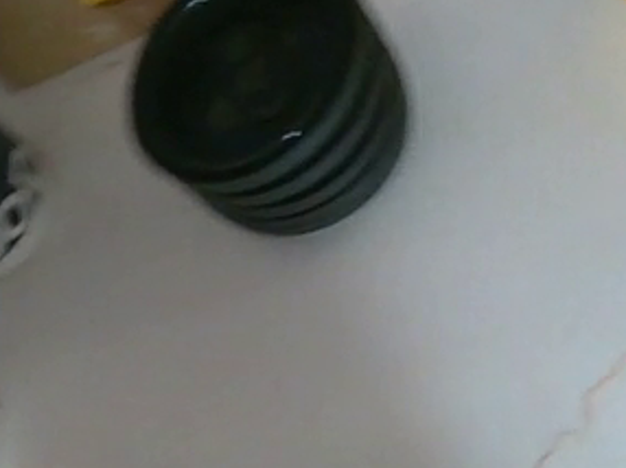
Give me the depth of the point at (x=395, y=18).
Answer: Close to 35.0 cm.
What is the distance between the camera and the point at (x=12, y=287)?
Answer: Its depth is about 37.3 cm.
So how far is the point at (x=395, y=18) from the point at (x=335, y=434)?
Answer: Roughly 16.8 cm.
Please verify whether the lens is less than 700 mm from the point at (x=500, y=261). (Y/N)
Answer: Y
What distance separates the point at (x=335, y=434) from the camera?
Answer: That's 29.5 cm.
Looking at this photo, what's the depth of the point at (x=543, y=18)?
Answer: 32.4 cm from the camera.
